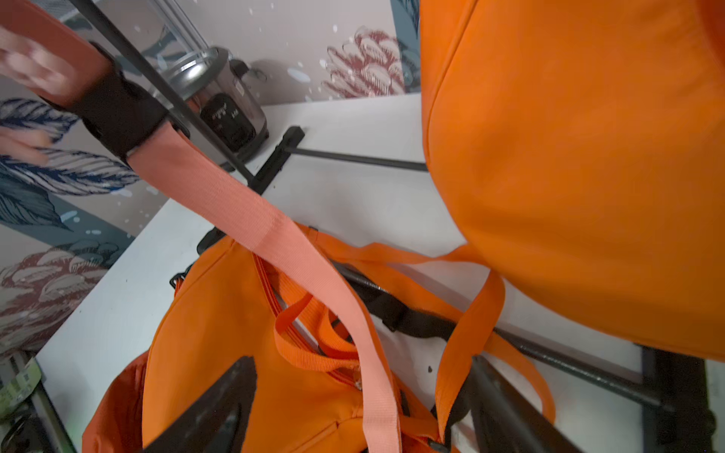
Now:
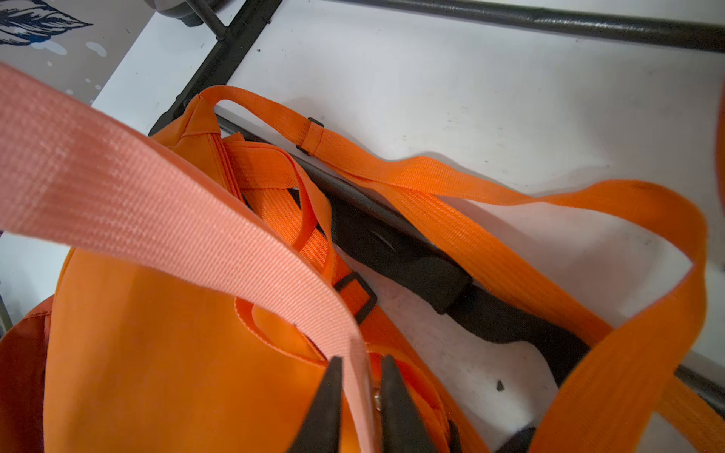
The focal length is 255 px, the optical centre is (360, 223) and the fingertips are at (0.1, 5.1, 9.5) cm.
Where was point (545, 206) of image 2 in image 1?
[441, 262]
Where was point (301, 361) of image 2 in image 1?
[311, 370]
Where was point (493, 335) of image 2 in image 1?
[417, 333]
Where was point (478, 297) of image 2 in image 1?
[409, 314]
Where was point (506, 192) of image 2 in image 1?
[419, 257]
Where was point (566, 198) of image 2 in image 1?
[448, 257]
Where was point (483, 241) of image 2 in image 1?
[407, 283]
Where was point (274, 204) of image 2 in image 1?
[287, 281]
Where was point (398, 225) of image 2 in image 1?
[363, 283]
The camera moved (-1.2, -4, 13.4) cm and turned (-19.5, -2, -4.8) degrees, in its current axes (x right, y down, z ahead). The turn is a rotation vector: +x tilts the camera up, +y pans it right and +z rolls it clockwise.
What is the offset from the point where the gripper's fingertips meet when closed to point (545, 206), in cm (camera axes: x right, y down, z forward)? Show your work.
In image 1: (441, 262)
Lens distortion: small
Without the rotation = (441, 262) rotated by (19.5, 2, 4.8) degrees = (451, 182)
Shift in x = 451 − 545 = -94 px
Pixels from centre = 451 − 360 = 91 px
Depth = (focal length × move right − pixels from centre × move ahead) / shift = (255 × (-1.2) − 91 × 13.4) / (-94) = (-306 − 1219.4) / (-94) = -1525.4 / (-94) = 16.2 cm
Right of the camera = (x − centre x) × depth / focal length = (545 − 360) × 16.2 / 255 = 11.8 cm
Down from the camera = (y − centre y) × depth / focal length = (206 − 223) × 16.2 / 255 = -1.1 cm
From the fingertips = (right, down, depth) − fingertips = (11.8, -1.1, 16.2) − (0.1, 5.1, 9.5) = (11.7, -6.2, 6.7) cm
Is that point where the fingertips would close? no
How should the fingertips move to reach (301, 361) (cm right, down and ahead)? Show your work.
In image 1: (311, 370)
Lens distortion: small
Without the rotation = (311, 370) rotated by (19.5, 2, 4.8) degrees = (318, 266)
Shift in y = 266 − 361 = -95 px
Pixels from centre = 266 − 223 = 43 px
Depth = (focal length × move down − pixels from centre × move ahead) / shift = (255 × (-4) − 43 × 13.4) / (-95) = (-1020 − 576.2) / (-95) = -1596.2 / (-95) = 16.8 cm
Right of the camera ≈ -3.9 cm
Down from the camera ≈ 8.5 cm
From the fingertips = (right, down, depth) − fingertips = (-3.9, 8.5, 16.8) − (0.1, 5.1, 9.5) = (-4.0, 3.4, 7.3) cm
Is that point where the fingertips would close? no
